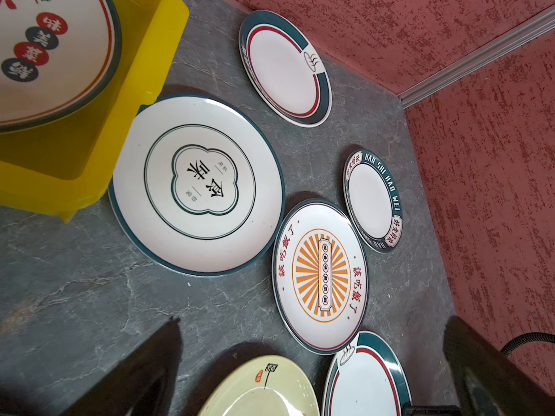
Input: Relative to the yellow plastic bin at pixel 51,180, is the teal-rimmed white plate at pixel 283,63 closer to or farther from the camera? Answer in JSON.
Output: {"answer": "farther"}
Input: which way does the teal-rimmed white plate at pixel 283,63 need to move to get to the yellow plastic bin at pixel 51,180? left or right? Answer in JSON.
Output: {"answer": "left"}
Input: Say whether the teal-rimmed white plate at pixel 283,63 appears up or down from the yellow plastic bin at pixel 51,180 in the image. Answer in JSON.
Output: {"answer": "up"}
